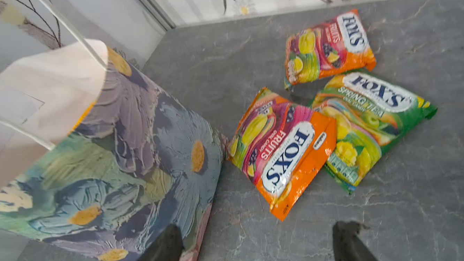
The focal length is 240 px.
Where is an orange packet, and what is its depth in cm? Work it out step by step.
Position in the image: (284, 141)
Edge pixels: (254, 184), (305, 107)
Apparent size = sqrt((305 - 254)**2 + (184 - 107)**2) = 92 px
Real size ~ 12.2 cm
Distance from the camera = focal length * real size / apparent size = 240 * 12.2 / 92 = 31.8 cm
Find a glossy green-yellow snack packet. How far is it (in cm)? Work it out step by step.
Position in the image: (376, 111)
Edge pixels: (328, 82), (390, 147)
Apparent size = sqrt((390 - 328)**2 + (147 - 82)**2) = 90 px
Real size ~ 12.2 cm
Distance from the camera = focal length * real size / apparent size = 240 * 12.2 / 90 = 32.5 cm
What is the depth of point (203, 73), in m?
0.555
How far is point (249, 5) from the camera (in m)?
0.589
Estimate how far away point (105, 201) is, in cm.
19.1
